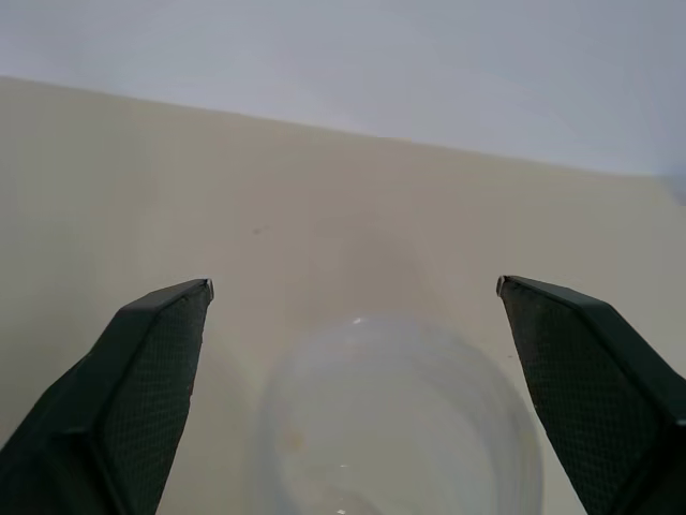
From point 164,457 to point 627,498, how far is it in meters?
0.07

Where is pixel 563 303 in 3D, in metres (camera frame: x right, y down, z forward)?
(0.041, 0.008, 0.076)

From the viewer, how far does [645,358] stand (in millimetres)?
63

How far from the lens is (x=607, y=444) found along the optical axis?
0.06 metres

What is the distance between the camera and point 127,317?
0.07 m

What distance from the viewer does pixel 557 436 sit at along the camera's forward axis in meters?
0.08

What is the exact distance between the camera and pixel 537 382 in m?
0.08

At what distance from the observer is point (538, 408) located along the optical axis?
0.08 metres

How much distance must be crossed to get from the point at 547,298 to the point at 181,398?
0.07 meters

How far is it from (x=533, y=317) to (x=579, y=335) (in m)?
0.02

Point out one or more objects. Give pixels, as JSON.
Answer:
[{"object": "empty clear vessel", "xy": [397, 424]}]

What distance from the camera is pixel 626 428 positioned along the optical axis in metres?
0.06

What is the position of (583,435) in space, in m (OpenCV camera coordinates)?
(0.041, 0.029, 0.069)

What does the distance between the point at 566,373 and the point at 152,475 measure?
72 millimetres

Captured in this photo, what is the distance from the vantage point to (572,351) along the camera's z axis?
7.3 cm

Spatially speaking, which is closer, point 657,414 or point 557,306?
point 657,414
